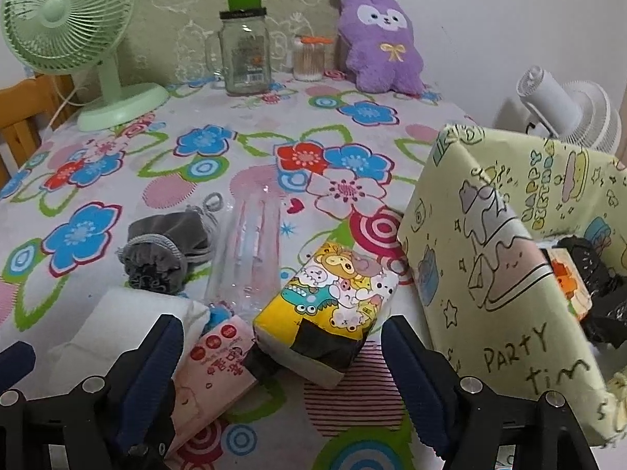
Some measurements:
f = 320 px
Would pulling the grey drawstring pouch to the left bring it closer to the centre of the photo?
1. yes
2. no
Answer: 2
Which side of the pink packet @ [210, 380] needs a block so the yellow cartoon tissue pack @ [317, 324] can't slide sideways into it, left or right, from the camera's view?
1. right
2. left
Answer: 1
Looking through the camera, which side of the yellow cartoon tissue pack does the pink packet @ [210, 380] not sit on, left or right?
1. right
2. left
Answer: 1
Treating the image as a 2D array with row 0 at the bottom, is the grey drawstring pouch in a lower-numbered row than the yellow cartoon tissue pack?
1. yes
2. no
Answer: 2
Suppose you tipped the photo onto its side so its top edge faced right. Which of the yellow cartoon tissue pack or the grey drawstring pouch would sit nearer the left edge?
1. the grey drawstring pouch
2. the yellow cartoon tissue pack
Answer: 2
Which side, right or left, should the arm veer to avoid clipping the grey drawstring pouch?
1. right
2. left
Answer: 1
